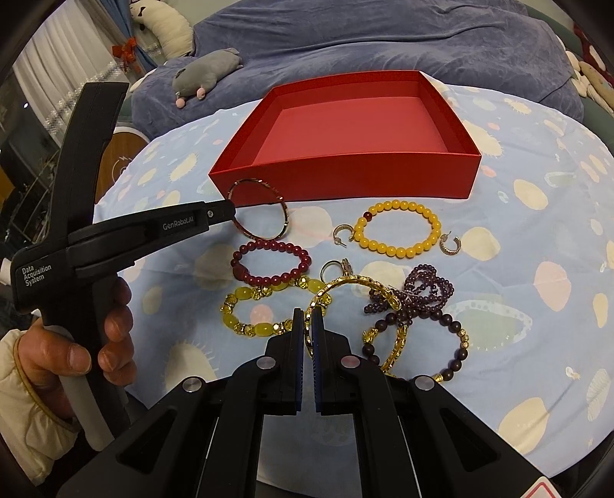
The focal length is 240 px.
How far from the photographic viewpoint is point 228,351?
162 millimetres

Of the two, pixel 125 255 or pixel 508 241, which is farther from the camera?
pixel 508 241

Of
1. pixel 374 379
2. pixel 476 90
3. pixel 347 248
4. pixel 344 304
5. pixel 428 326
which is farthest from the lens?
pixel 476 90

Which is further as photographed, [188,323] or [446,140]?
[446,140]

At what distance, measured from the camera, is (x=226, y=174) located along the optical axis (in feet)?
0.66

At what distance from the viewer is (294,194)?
0.701 feet

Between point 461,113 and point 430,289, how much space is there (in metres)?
0.25

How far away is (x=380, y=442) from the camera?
4.4 cm

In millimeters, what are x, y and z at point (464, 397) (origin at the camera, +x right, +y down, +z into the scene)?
(96, 86, 104)

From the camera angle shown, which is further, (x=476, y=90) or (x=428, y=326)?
(x=476, y=90)

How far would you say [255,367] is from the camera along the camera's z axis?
0.07 meters

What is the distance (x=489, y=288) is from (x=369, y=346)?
9.7 cm

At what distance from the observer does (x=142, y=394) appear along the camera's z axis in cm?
15.7

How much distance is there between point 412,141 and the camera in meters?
0.23

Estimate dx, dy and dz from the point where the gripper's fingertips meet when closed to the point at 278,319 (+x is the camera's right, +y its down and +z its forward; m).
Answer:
(-0.023, 0.008, 0.039)

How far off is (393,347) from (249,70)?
47.72 inches

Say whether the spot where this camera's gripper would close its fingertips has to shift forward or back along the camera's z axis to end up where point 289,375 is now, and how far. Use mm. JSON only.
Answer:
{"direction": "back", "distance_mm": 54}

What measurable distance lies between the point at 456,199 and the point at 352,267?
0.12 meters

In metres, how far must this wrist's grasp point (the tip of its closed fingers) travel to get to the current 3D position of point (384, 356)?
0.05

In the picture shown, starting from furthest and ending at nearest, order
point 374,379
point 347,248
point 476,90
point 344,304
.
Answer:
1. point 476,90
2. point 347,248
3. point 344,304
4. point 374,379

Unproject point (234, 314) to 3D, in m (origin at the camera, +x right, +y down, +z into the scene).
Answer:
(-0.058, 0.045, 0.178)

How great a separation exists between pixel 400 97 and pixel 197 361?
0.43m

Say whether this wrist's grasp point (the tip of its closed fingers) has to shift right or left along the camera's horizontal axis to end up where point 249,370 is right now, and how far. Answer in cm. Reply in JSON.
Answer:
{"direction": "left", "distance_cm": 2.1}

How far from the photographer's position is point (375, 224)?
18.8cm

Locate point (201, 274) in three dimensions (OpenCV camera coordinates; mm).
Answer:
(-101, 16, 209)

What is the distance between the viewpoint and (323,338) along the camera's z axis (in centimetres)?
9.5

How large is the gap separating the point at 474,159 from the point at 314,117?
247 mm
